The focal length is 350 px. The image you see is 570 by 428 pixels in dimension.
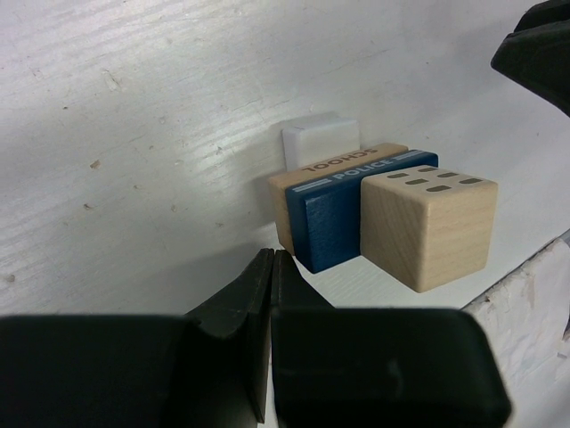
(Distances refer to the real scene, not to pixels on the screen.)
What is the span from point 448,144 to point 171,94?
0.142m

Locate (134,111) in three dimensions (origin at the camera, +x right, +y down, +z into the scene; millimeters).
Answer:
(-53, -36, 117)

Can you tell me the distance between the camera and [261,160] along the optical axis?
142 millimetres

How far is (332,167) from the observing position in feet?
0.425

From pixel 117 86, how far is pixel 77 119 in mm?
16

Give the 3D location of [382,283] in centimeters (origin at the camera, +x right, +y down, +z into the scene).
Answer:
(5.3, 3.8, 20.1)

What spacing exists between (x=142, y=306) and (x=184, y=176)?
56 mm

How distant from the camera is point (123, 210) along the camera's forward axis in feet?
0.411

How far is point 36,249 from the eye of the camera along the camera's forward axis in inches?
4.66

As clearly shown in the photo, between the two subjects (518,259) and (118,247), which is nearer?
(118,247)

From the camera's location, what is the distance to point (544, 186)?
235mm

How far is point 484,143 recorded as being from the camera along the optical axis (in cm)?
19.6

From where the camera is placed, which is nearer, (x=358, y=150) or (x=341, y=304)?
(x=358, y=150)

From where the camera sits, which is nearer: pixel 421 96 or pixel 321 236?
pixel 321 236

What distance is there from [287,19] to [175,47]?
4.4 cm

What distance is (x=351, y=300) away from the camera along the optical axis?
19.4cm

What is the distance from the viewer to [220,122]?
0.130 meters
